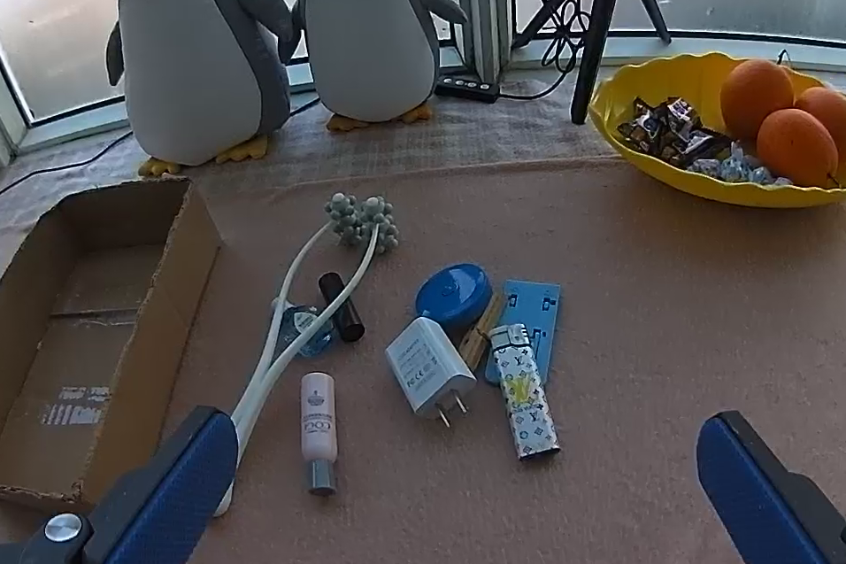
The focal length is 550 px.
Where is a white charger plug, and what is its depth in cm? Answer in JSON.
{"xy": [427, 364], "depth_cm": 29.5}
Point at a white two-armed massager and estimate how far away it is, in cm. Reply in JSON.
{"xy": [266, 379], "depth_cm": 30.2}
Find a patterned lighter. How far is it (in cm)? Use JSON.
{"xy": [526, 390], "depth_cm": 29.6}
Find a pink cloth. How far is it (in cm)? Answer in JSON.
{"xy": [771, 314], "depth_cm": 33.1}
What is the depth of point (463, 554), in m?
0.247
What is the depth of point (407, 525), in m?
0.259
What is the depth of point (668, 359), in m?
0.317
